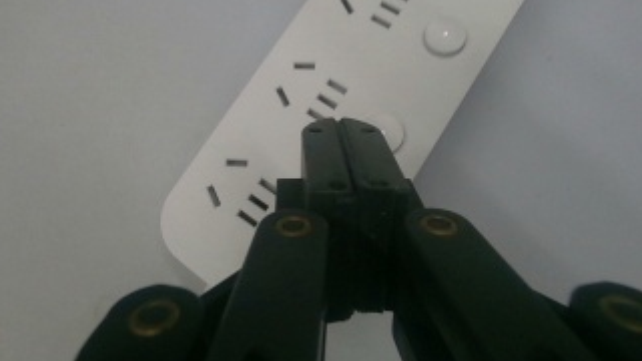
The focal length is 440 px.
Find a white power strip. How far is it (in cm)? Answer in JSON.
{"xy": [378, 57], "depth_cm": 15.5}
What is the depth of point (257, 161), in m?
0.151
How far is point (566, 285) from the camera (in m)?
0.156
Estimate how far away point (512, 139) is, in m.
0.171
